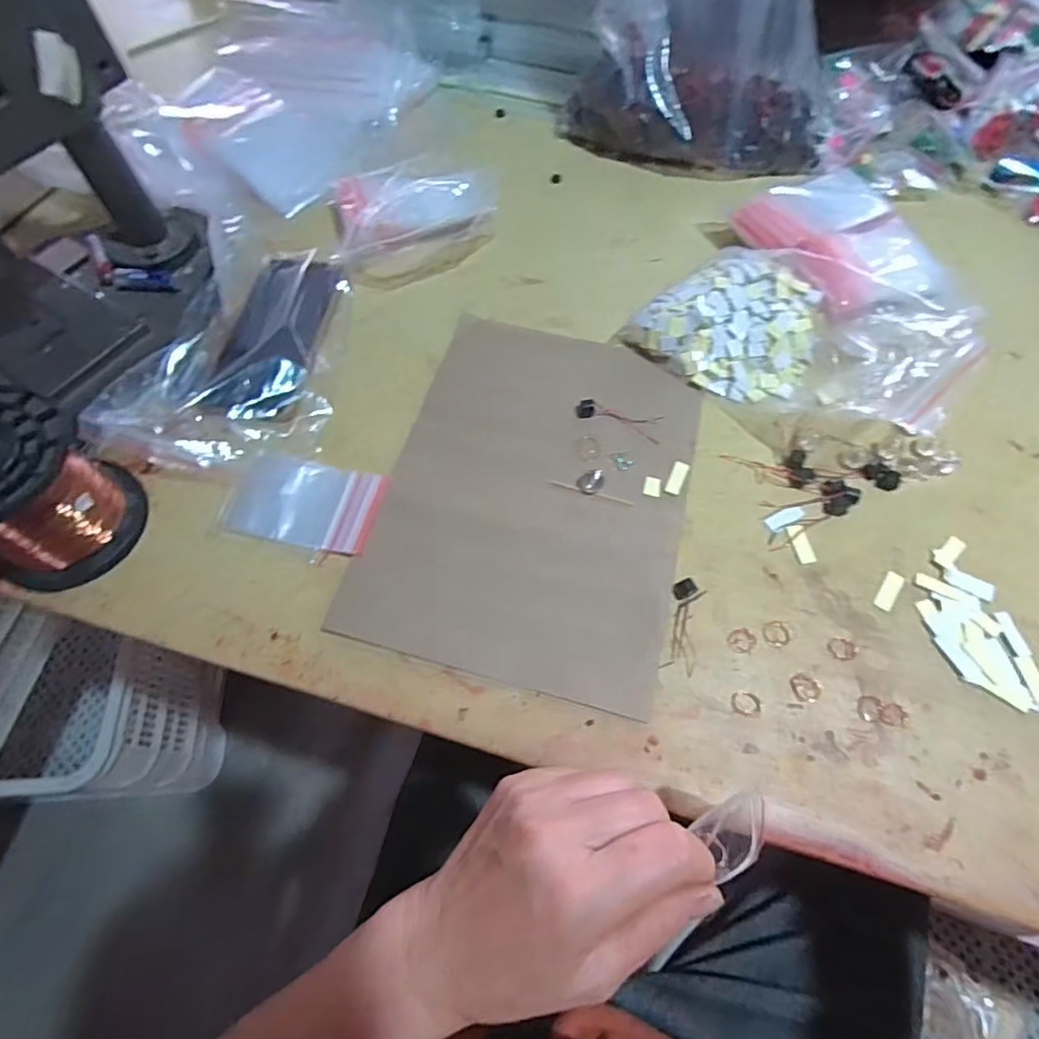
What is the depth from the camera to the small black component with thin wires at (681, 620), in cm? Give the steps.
Edge pixels: (688, 577), (675, 664)
Physical size parallel to the image plane ≈ 5.5 cm
Size in the image = √((688 − 675)² + (664 − 577)²) = 88 px
Focal length ≈ 580 px
Depth = focal length × physical size ÷ size in the image = 580 × 5.5 ÷ 88 = 36.2 cm
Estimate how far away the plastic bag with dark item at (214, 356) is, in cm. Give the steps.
Edge pixels: (82, 412), (333, 411)
Physical size parallel to the image plane ≈ 19.2 cm
Size in the image = √((333 − 82)² + (412 − 411)²) = 251 px
Depth = focal length × physical size ÷ size in the image = 580 × 19.2 ÷ 251 = 44.4 cm
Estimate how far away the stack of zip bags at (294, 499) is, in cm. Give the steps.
Edge pixels: (232, 491), (373, 520)
Physical size parallel to the image plane ≈ 9.9 cm
Size in the image = √((373 − 232)² + (520 − 491)²) = 144 px
Depth = focal length × physical size ÷ size in the image = 580 × 9.9 ÷ 144 = 39.9 cm
